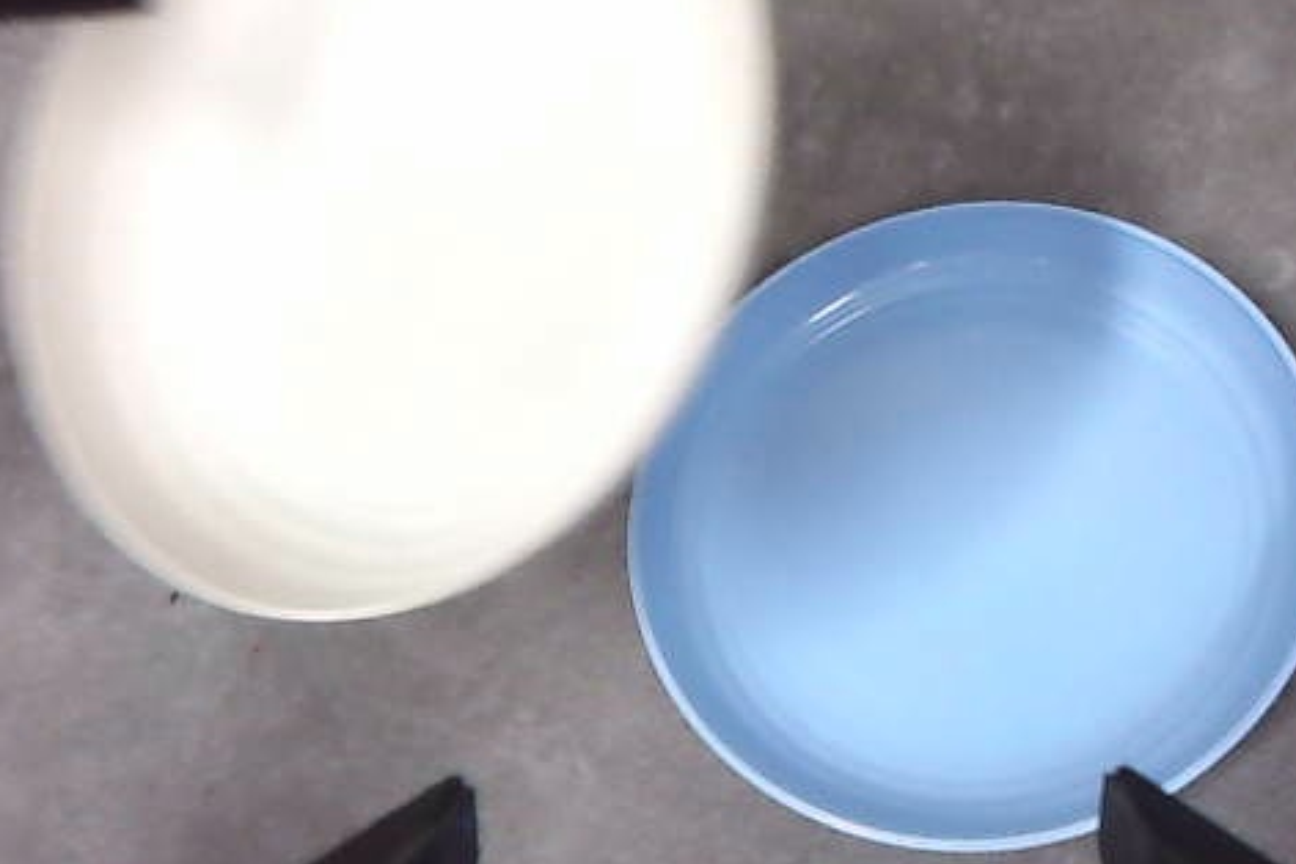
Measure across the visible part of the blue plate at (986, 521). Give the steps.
True span ~ 19.7 cm
Edges: (816, 818), (1168, 244)
Span in pixels = sqrt((1168 - 816)**2 + (818 - 244)**2) = 673 px
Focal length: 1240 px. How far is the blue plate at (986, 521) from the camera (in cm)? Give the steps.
Distance from the camera = focal length * true span / span in pixels = 1240 * 19.7 / 673 = 36.3 cm
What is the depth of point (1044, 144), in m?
0.425
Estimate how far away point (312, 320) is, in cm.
28.9
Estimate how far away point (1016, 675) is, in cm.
35.0
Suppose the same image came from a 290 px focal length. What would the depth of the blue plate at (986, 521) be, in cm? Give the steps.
Distance from the camera = focal length * true span / span in pixels = 290 * 19.7 / 673 = 8.5 cm
